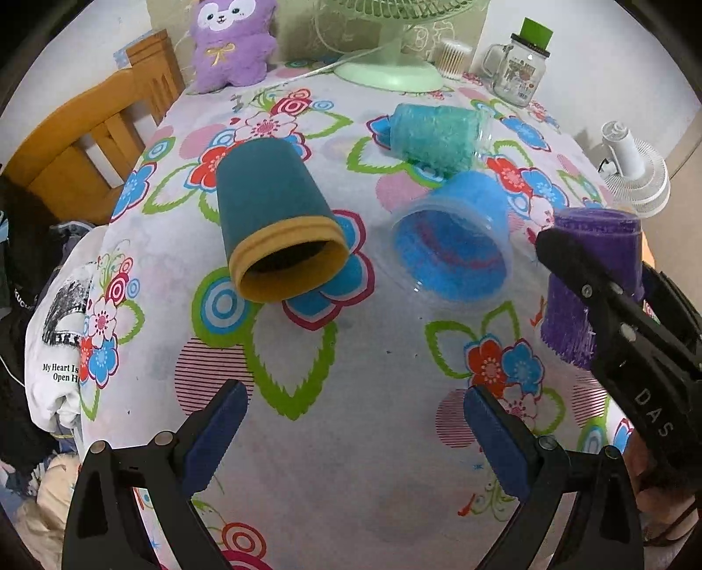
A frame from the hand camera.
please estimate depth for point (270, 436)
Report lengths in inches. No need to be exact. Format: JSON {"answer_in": 6}
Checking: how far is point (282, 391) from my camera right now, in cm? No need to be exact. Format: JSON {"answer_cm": 15}
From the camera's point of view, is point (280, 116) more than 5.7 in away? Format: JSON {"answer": true}
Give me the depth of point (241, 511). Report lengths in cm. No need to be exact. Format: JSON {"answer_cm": 12}
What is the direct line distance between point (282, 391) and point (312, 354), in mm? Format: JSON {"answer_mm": 29}
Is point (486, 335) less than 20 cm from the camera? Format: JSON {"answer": true}
